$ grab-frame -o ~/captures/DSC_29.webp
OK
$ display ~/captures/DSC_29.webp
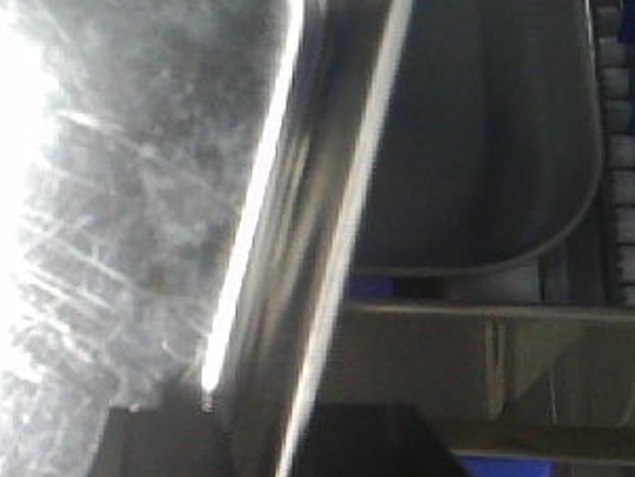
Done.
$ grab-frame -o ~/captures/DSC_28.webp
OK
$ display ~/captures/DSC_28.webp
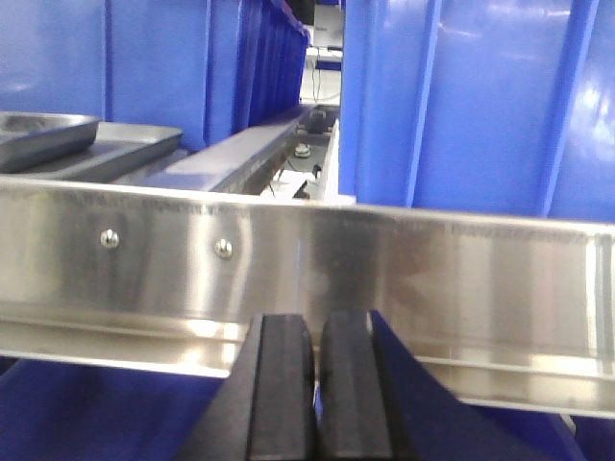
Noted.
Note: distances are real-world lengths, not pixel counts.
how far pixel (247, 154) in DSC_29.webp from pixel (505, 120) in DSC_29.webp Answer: 5.3 in.
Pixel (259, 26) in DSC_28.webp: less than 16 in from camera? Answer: Nope.
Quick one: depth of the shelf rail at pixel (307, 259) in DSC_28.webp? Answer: 8.9 in.
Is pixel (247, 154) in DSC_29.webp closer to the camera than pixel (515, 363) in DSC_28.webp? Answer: Yep.
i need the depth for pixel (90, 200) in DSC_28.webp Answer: 9.0 in.
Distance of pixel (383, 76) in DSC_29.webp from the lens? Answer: 5.4 in.
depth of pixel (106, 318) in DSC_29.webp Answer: 5.7 in.
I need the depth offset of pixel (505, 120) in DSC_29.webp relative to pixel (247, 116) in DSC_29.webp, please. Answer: 4.7 in.
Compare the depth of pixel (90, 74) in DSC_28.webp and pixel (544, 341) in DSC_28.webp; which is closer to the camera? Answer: Pixel (544, 341) in DSC_28.webp.
